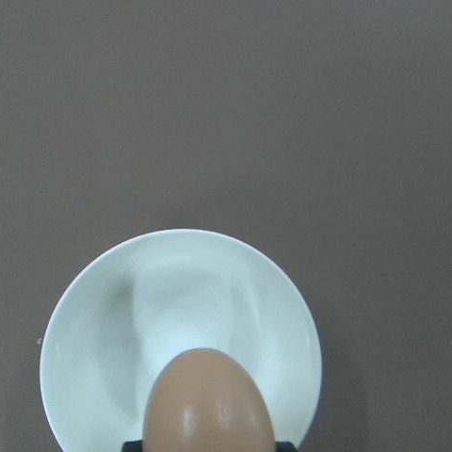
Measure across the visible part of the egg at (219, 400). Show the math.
Real size ≈ 4.1 cm
Edges: (148, 400), (263, 400)
Apparent size = 263 - 148 = 115 px
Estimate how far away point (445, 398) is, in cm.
23.6
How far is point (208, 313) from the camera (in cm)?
22.9
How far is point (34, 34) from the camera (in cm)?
24.2
